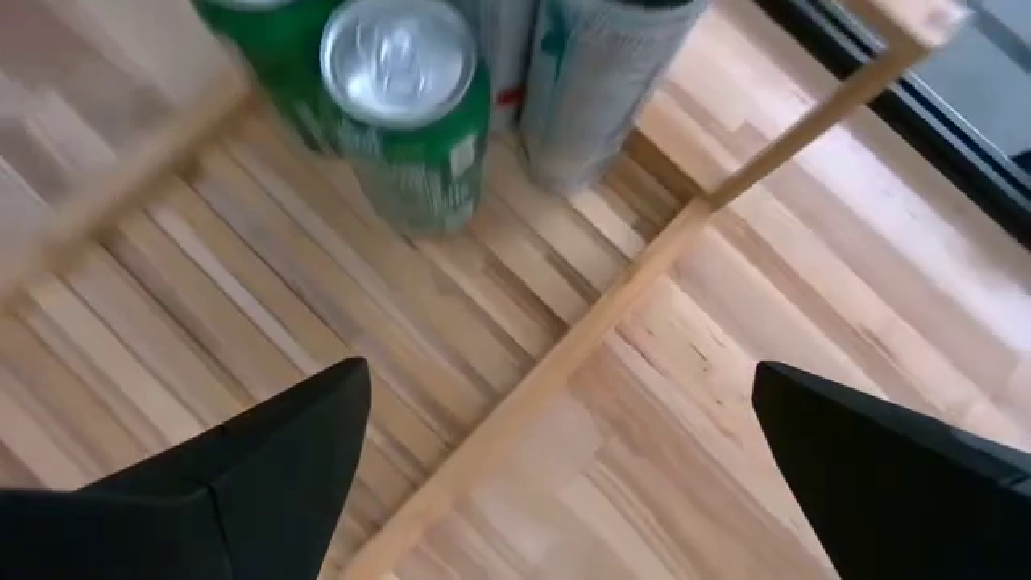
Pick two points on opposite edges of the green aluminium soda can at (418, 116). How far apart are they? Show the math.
Physical span ≈ 5.1 cm
Edge pixels: (342, 116), (488, 116)
Apparent span = 488 − 342 = 146 px
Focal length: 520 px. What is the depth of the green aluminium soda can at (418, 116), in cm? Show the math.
Distance from the camera = focal length × physical span ÷ apparent span = 520 × 5.1 ÷ 146 = 18.2 cm
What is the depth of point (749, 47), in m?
0.342
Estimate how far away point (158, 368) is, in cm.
27.2
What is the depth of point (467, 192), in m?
0.231
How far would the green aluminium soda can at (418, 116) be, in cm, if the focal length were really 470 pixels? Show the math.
Distance from the camera = focal length × physical span ÷ apparent span = 470 × 5.1 ÷ 146 = 16.4 cm
